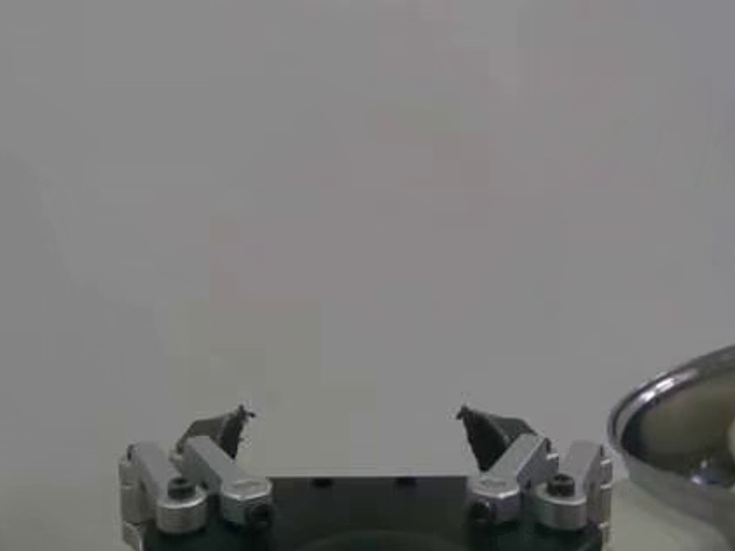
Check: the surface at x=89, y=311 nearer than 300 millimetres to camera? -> no
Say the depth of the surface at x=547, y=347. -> 63.0 centimetres
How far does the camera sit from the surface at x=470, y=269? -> 62.5 centimetres
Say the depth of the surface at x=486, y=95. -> 62.4 centimetres
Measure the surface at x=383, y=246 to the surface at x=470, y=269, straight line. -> 9.6 centimetres
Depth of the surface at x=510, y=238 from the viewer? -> 62.6 centimetres
